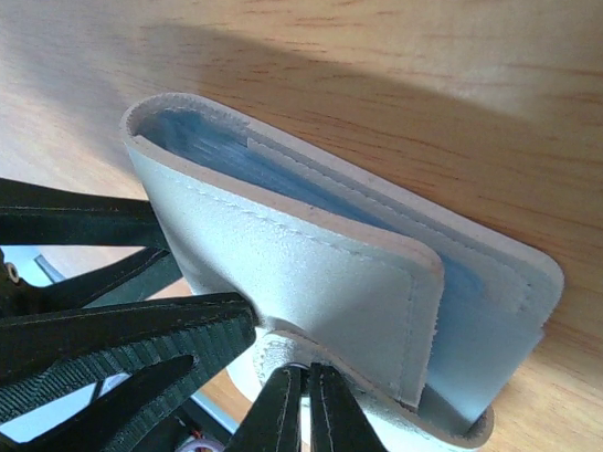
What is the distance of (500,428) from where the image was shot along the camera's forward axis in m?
0.092

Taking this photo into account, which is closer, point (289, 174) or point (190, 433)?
point (289, 174)

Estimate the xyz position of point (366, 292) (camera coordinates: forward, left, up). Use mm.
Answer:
(70, -10, -11)

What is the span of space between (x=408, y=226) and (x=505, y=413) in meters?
0.050

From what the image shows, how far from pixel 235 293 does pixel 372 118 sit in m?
0.051

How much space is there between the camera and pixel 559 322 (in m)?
0.064

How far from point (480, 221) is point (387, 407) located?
0.146 feet

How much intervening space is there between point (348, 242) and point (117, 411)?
0.070 metres

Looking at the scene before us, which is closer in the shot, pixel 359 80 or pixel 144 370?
pixel 359 80

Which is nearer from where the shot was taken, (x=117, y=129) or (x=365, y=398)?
(x=365, y=398)

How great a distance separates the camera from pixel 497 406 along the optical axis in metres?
0.088

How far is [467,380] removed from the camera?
7.9cm

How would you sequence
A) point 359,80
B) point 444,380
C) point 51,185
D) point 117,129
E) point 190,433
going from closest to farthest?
point 359,80
point 444,380
point 117,129
point 51,185
point 190,433

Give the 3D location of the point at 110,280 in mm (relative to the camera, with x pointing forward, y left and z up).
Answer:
(124, 55, -16)

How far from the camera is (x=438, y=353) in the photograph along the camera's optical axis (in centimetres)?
7.9

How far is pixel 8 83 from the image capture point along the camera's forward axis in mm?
178

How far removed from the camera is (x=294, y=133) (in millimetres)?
78

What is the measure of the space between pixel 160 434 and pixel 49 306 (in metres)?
0.329

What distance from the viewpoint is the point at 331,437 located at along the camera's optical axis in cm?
6.3

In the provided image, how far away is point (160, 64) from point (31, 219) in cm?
4.7

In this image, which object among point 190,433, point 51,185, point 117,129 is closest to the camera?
point 117,129

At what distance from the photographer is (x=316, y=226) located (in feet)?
0.220

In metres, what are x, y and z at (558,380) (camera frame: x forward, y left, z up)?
(0.072, -0.043, -0.026)
